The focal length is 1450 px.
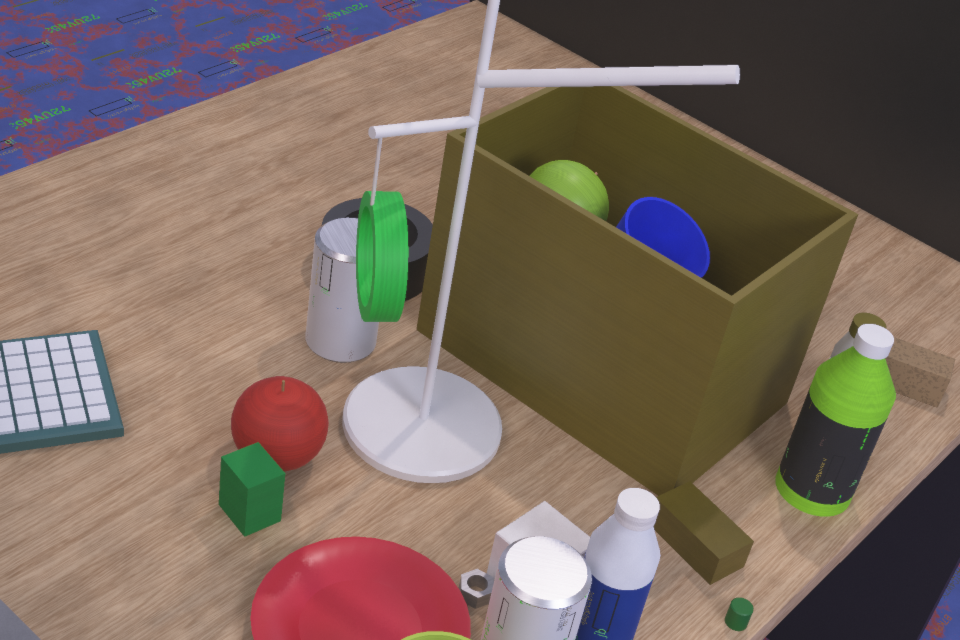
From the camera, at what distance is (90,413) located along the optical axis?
1205 mm

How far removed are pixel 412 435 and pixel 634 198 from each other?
33.3 cm

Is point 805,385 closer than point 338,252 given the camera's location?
No

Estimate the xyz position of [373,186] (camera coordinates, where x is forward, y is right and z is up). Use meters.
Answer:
(1.051, -0.077, 0.097)

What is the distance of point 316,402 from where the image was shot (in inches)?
46.70

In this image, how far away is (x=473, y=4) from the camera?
6.360ft

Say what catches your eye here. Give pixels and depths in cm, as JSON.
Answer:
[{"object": "block", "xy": [701, 533], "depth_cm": 118.1}, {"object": "can", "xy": [337, 297], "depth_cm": 127.7}]

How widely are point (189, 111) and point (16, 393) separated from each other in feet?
1.683

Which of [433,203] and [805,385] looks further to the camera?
[433,203]

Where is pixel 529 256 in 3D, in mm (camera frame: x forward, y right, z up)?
(1240, 42, 54)

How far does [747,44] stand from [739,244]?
44.7 centimetres

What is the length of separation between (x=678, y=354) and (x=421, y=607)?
0.947ft

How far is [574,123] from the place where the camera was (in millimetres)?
1399

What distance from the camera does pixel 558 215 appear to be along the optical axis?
1199mm

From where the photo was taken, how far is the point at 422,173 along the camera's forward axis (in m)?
1.597

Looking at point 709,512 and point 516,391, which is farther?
point 516,391

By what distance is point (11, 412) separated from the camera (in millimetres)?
1192

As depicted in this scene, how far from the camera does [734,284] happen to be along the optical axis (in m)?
1.354
